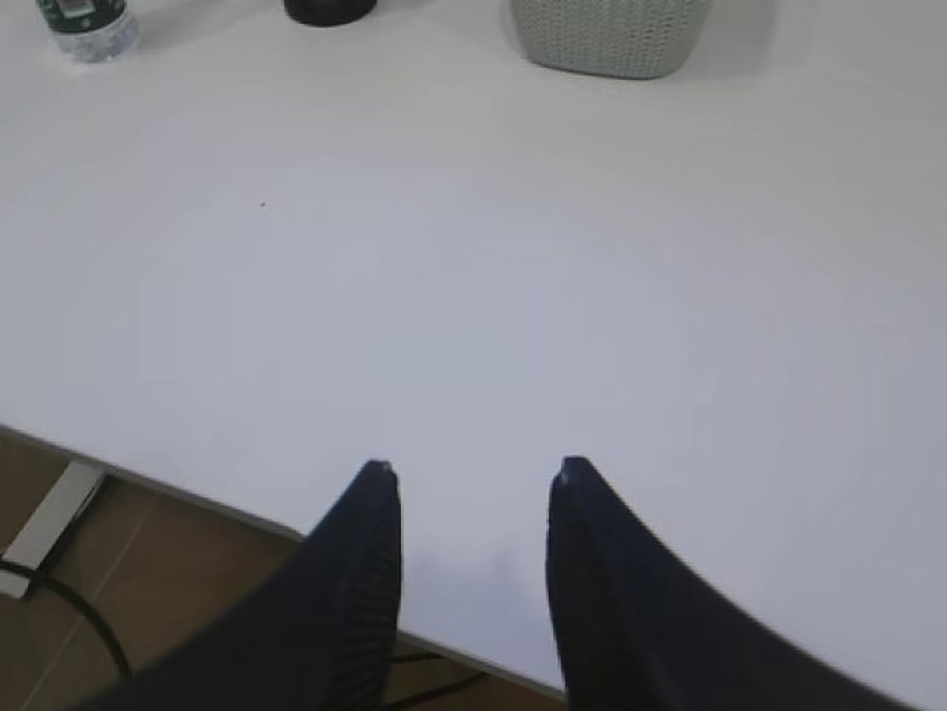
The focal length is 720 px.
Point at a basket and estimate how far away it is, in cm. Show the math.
Position in the image: (610, 37)
Edges: (521, 39), (696, 39)
Size in the image = 696 - 521 = 175 px
True size ≈ 12.3 cm
Depth = focal length × true size / size in the image = 720 × 12.3 / 175 = 50.6 cm
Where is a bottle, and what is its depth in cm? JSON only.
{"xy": [93, 30], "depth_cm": 55.4}
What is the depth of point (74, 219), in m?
0.474
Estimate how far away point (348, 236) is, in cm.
45.4
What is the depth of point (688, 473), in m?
0.350
